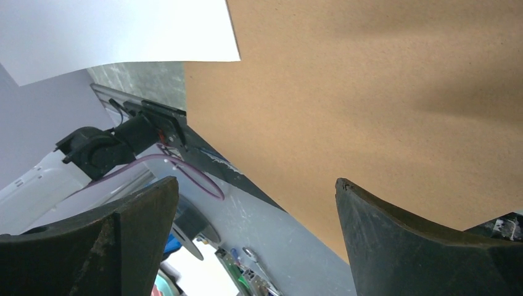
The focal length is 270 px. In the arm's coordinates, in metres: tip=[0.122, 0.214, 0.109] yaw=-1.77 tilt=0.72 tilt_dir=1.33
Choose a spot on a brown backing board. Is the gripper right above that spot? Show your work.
Brown backing board: at (369, 95)
Where the gripper would land: (343, 100)
Offset right in the image ≈ 0.017 m
Offset up in the image ≈ 0.012 m
Image right, in the arm's axes = (cos(yaw), sin(yaw)) = (cos(-1.77), sin(-1.77)) = (-0.198, -0.980)
Image up, in the arm's axes = (-sin(yaw), cos(yaw)) = (0.980, -0.198)
Move = offset right × image right + offset up × image up = 0.017 × (-0.198, -0.980) + 0.012 × (0.980, -0.198) = (0.008, -0.019) m
Target = tip + move = (0.122, 0.214) + (0.008, -0.019) = (0.130, 0.195) m
Distance to move = √(0.008² + (-0.019)²) = 0.021 m
Lined up (within 0.02 m)? 0.021 ≥ 0.02, so no
